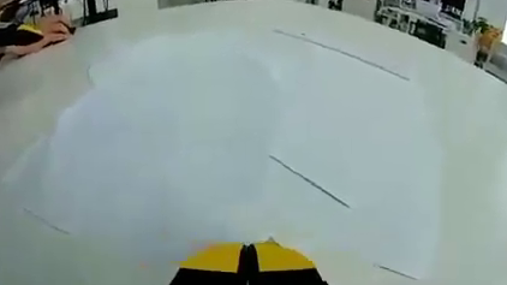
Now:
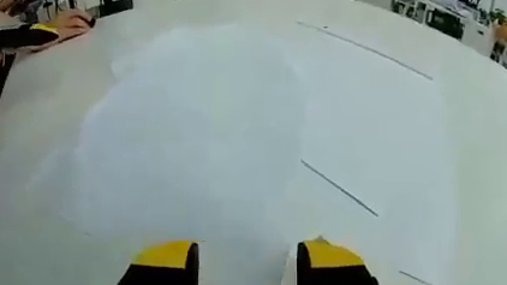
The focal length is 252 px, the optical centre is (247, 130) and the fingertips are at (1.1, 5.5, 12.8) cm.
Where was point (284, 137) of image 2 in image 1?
[257, 137]
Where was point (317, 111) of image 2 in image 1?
[292, 111]
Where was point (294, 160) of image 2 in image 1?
[267, 159]
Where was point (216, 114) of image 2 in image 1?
[190, 114]
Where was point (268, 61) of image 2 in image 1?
[245, 65]
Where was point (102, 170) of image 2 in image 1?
[74, 167]
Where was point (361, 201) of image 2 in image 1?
[335, 197]
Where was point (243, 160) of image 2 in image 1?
[214, 158]
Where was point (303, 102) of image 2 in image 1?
[278, 103]
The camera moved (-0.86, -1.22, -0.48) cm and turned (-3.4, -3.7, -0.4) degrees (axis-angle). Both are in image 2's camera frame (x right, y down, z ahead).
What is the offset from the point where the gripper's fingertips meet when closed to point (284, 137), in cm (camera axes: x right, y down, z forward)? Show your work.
In image 1: (257, 137)
Lens distortion: small
Corrected for the turn = (257, 137) rotated by (3.4, 3.7, 0.4) degrees = (273, 122)
Shift in y = 122 − 137 = -15 px
Pixels from centre = 122 − 130 = -8 px
Depth = (focal length × move down − pixels from centre × move ahead) / shift = (252 × (-1.22) − (-8) × (-0.48)) / (-15) = (-307.44 − 3.84) / (-15) = -311.28 / (-15) = 20.8 cm
Right of the camera = (x − centre x) × depth / focal length = (284 − 247) × 20.8 / 252 = 3.1 cm
Down from the camera = (y − centre y) × depth / focal length = (137 − 130) × 20.8 / 252 = 0.6 cm
Offset = (right, down, depth) − fingertips = (3.1, 0.6, 20.8) − (1.1, 5.5, 12.8) = (2.0, -4.9, 8.0) cm
Is that point where the fingertips would close? no
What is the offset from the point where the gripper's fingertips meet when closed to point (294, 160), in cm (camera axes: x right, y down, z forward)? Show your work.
In image 1: (267, 159)
Lens distortion: small
Corrected for the turn = (267, 159) rotated by (3.4, 3.7, 0.4) degrees = (283, 144)
Shift in y = 144 − 160 = -16 px
Pixels from centre = 144 − 130 = 14 px
Depth = (focal length × move down − pixels from centre × move ahead) / shift = (252 × (-1.22) − 14 × (-0.48)) / (-16) = (-307.44 − (-6.72)) / (-16) = -300.72 / (-16) = 18.8 cm
Right of the camera = (x − centre x) × depth / focal length = (294 − 247) × 18.8 / 252 = 3.5 cm
Down from the camera = (y − centre y) × depth / focal length = (160 − 130) × 18.8 / 252 = 2.2 cm
Offset = (right, down, depth) − fingertips = (3.5, 2.2, 18.8) − (1.1, 5.5, 12.8) = (2.4, -3.3, 6.0) cm
Is that point where the fingertips would close? no
